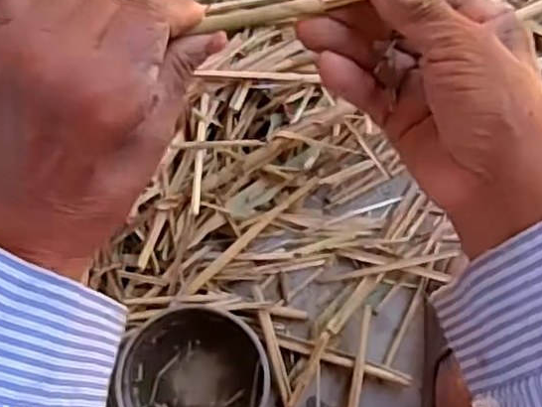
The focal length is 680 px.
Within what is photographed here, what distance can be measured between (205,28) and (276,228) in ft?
1.759

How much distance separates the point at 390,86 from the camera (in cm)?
33.8

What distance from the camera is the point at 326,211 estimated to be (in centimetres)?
84.1

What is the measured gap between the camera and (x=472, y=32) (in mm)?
283

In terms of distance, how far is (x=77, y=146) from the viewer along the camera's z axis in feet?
0.885

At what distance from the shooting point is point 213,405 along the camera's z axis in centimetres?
76.5

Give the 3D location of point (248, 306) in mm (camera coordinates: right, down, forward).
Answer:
(-26, 119, 786)

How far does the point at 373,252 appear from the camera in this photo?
81.6 centimetres

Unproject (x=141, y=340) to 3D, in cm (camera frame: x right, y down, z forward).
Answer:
(-14.3, 15.2, 75.3)

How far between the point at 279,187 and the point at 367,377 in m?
0.249

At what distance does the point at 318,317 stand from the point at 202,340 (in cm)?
13.8

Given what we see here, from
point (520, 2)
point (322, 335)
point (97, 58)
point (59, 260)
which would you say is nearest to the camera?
point (97, 58)

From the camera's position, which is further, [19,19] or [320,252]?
[320,252]

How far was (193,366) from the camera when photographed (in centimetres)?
78.3

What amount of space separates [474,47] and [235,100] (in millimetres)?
527

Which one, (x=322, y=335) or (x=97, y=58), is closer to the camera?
(x=97, y=58)

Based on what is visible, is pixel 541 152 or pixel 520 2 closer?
pixel 541 152

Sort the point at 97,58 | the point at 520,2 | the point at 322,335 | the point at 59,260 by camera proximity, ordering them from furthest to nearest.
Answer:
the point at 520,2 → the point at 322,335 → the point at 59,260 → the point at 97,58

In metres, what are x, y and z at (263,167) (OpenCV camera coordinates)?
(-0.008, -0.041, 0.789)

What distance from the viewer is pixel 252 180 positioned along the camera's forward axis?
80.6cm

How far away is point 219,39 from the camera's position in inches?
12.64

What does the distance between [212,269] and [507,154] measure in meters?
0.554

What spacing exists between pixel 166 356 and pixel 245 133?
27.7cm
